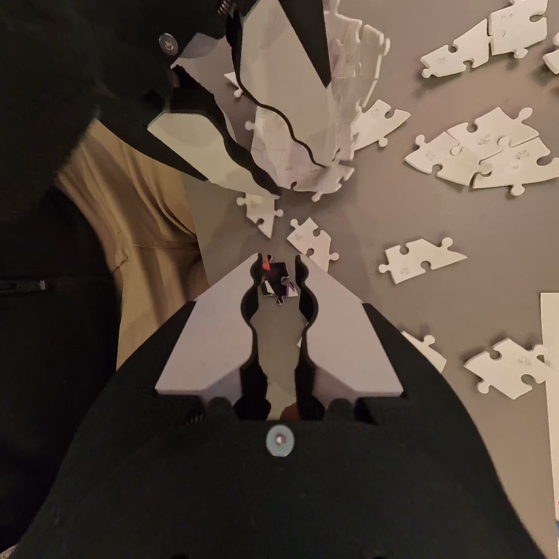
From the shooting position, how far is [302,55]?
0.093 m

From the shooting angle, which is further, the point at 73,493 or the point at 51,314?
the point at 51,314

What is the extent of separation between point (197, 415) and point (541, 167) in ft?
0.672

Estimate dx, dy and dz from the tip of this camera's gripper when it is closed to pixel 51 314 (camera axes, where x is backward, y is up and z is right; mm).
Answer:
(-30, -42, -178)

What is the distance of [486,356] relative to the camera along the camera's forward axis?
0.135 metres

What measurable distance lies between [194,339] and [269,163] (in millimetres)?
157

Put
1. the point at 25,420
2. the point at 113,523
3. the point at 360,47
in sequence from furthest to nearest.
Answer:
the point at 25,420, the point at 360,47, the point at 113,523

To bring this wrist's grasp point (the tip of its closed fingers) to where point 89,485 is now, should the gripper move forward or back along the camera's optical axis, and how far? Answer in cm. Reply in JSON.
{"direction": "back", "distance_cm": 10.6}

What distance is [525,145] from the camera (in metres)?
0.132

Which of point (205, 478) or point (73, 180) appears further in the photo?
point (73, 180)

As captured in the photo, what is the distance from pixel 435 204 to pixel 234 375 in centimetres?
15.8

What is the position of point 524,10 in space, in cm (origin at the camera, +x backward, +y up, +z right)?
(-13.5, 15.5, 14.1)

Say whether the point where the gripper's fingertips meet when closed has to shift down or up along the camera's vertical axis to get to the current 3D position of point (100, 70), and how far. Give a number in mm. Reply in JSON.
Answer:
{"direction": "up", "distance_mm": 60}

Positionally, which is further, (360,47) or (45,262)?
(45,262)

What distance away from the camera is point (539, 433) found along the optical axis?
0.128 meters

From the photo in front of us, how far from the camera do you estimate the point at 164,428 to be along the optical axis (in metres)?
0.055

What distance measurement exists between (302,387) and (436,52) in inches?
9.37

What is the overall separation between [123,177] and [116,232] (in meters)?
0.058

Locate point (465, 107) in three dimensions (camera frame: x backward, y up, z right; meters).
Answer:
(-0.145, 0.107, 0.116)

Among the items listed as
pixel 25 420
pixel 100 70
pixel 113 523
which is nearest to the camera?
pixel 113 523

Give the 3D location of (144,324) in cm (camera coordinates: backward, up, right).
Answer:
(-21.5, -4.1, -12.4)

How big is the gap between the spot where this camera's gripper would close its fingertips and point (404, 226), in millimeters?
84

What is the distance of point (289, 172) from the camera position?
181mm

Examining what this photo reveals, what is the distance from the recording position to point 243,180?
0.481 feet

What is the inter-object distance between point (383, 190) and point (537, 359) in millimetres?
129

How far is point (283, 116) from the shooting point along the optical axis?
0.378 feet

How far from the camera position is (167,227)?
24.8 centimetres
